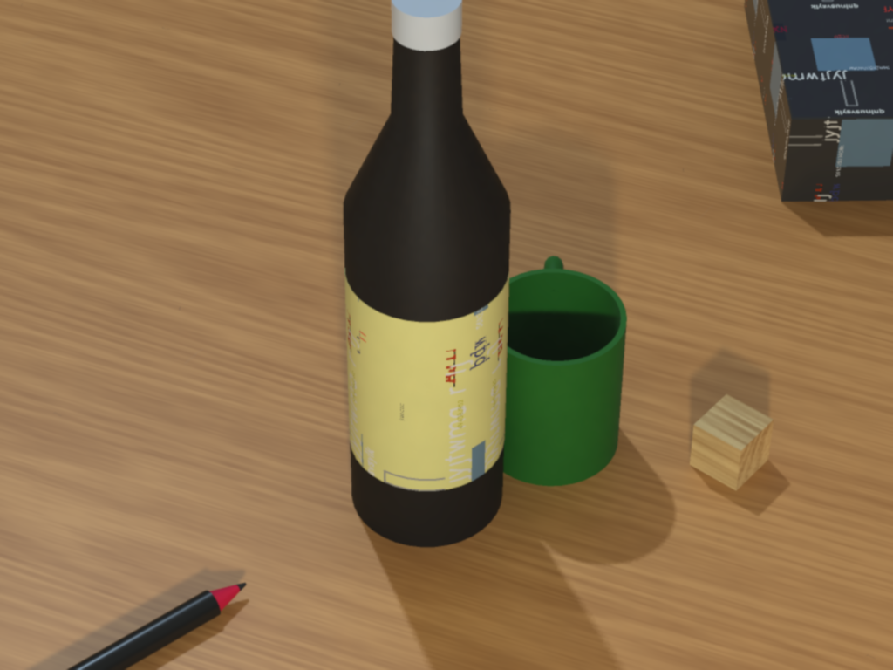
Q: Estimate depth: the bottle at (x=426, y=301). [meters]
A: Around 1.12 meters.
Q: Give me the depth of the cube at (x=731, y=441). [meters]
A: 1.25 meters, roughly.
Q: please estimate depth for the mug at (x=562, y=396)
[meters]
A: Roughly 1.22 meters from the viewpoint.
